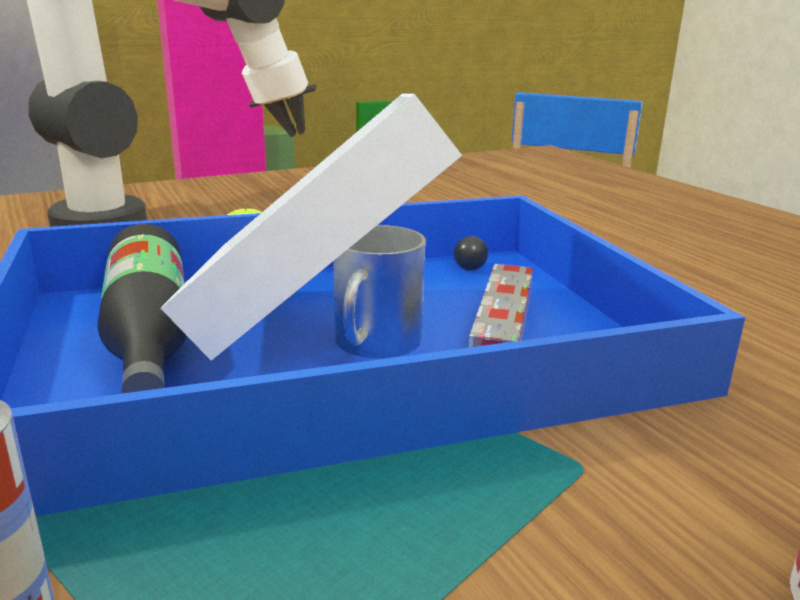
### For the bin at pixel (x=312, y=224) and the mug at pixel (x=380, y=293), whose distance to the camera is larger?
That's the mug.

### From this vantage point, how far off is the box at pixel (x=503, y=306)?
Around 68.3 cm.

### Depth to the bottle at pixel (x=139, y=302), please.
Estimated at 59.7 cm.

### What's the as-the-crow-flies distance from point (x=117, y=245) to the bin at pixel (x=312, y=224)?
About 29.9 cm, straight-line.

### What depth would a depth sensor at the camera report for point (x=108, y=71)?
The camera is 287.2 cm from point (x=108, y=71).

### Which is the more faraway one, point (x=510, y=45) or point (x=117, y=245)?
Point (x=510, y=45) is the farther one.

